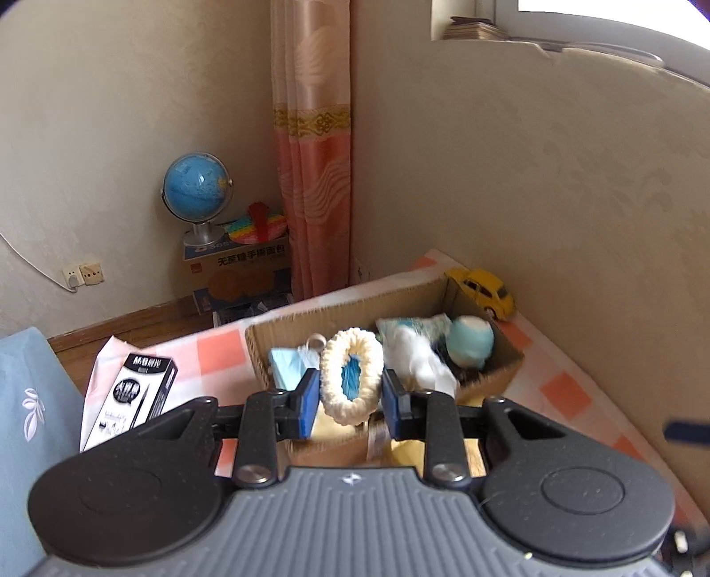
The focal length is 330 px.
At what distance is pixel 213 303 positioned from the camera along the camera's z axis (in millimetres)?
996

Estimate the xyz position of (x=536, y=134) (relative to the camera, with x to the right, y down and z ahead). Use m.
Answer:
(0.226, -0.200, 0.319)

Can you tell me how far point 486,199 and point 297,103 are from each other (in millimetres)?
463

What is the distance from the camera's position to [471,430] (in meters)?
0.093

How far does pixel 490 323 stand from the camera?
1.025 ft

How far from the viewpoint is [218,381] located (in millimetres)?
331

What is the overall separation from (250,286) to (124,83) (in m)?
0.810

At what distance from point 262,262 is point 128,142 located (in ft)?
2.012

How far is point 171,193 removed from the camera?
809mm

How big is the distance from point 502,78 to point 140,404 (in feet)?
1.882

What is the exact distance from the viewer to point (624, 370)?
0.911ft

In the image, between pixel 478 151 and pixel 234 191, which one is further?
pixel 234 191

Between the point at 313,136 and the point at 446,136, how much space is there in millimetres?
330

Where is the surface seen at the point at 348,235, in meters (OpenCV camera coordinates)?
(-0.007, -0.171, 0.892)

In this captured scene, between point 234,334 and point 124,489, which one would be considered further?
point 234,334

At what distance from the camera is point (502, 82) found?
329mm

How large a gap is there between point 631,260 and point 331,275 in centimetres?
75.4

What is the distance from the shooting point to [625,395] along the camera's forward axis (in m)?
0.276

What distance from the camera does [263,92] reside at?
35.53 inches

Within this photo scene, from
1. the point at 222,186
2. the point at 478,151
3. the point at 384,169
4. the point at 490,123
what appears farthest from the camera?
the point at 222,186

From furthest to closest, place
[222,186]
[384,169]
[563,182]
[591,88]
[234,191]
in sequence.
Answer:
[234,191] → [222,186] → [384,169] → [563,182] → [591,88]

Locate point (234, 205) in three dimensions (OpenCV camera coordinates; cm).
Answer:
(-40.7, -32.8, 108.4)

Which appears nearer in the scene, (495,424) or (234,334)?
(495,424)
